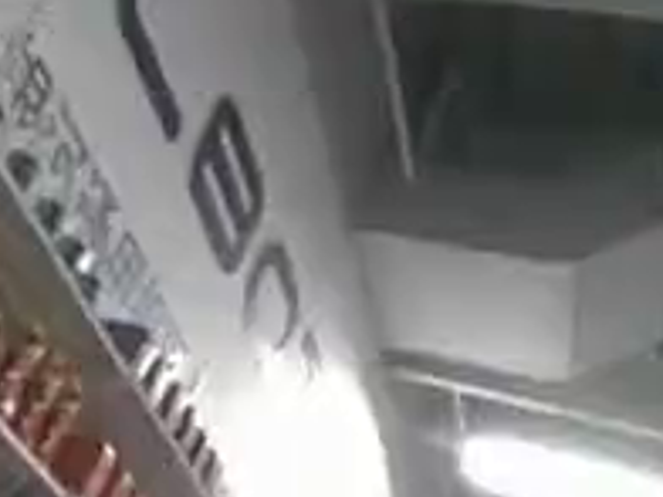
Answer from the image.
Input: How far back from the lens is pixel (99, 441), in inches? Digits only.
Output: 106.9
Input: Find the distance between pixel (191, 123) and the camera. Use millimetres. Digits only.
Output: 3612
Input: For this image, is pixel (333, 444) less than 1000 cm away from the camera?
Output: Yep
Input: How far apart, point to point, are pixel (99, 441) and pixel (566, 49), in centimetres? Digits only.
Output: 337.4
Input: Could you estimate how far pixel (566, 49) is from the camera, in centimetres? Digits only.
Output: 531.6
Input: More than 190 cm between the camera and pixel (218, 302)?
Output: Yep
